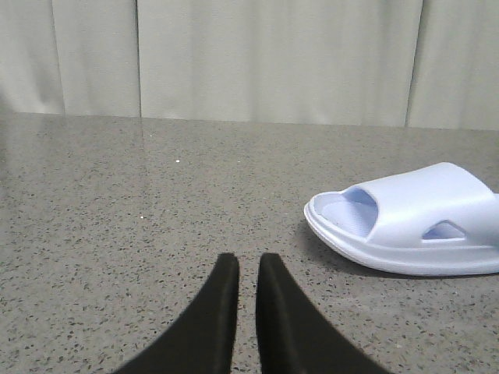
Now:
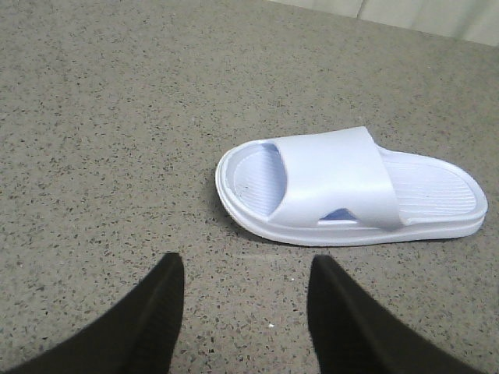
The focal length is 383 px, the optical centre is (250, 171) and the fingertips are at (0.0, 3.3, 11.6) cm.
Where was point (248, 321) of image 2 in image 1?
[370, 341]
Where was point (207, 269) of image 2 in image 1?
[311, 297]
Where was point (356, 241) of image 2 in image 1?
[472, 267]
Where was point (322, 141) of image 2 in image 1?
[408, 177]
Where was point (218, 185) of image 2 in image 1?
[308, 216]
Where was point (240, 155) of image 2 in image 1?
[324, 200]
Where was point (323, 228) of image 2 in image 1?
[429, 248]
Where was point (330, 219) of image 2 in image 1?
[434, 237]
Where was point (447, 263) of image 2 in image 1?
out of view
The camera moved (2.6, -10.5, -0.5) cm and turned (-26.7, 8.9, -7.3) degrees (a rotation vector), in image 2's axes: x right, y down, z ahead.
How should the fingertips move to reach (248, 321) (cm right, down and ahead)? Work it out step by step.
Same point in image 1: (370, 341)
Lens distortion: small
With the camera's turn undone = (370, 341) rotated by (26.7, -8.9, 7.3) degrees = (290, 159)
Shift in y = 159 - 321 = -162 px
Pixels from centre = 159 - 171 = -12 px
Depth = (focal length * move down - pixels from centre * move ahead) / shift = (383 * (-10.5) - (-12) * (-0.5)) / (-162) = (-4021.5 - 6) / (-162) = -4027.5 / (-162) = 24.9 cm
Right of the camera = (x - centre x) * depth / focal length = (248 - 250) * 24.9 / 383 = -0.1 cm
Down from the camera = (y - centre y) * depth / focal length = (321 - 171) * 24.9 / 383 = 9.8 cm
From the fingertips = (right, down, depth) - fingertips = (-0.1, 9.8, 24.9) - (0.0, 3.3, 11.6) = (-0.1, 6.5, 13.3) cm
If I closed now, would that point be between the fingertips? no
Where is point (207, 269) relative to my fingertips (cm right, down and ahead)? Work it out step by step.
Same point in image 1: (311, 297)
Lens distortion: small
With the camera's turn undone = (311, 297) rotated by (26.7, -8.9, 7.3) degrees = (244, 116)
Shift in y = 116 - 269 = -153 px
Pixels from centre = 116 - 171 = -55 px
Depth = (focal length * move down - pixels from centre * move ahead) / shift = (383 * (-10.5) - (-55) * (-0.5)) / (-153) = (-4021.5 - 27.5) / (-153) = -4049 / (-153) = 26.5 cm
Right of the camera = (x - centre x) * depth / focal length = (207 - 250) * 26.5 / 383 = -3.0 cm
Down from the camera = (y - centre y) * depth / focal length = (269 - 171) * 26.5 / 383 = 6.8 cm
From the fingertips = (right, down, depth) - fingertips = (-3.0, 6.8, 26.5) - (0.0, 3.3, 11.6) = (-3.0, 3.5, 14.9) cm
If I closed now, would that point be between the fingertips? no
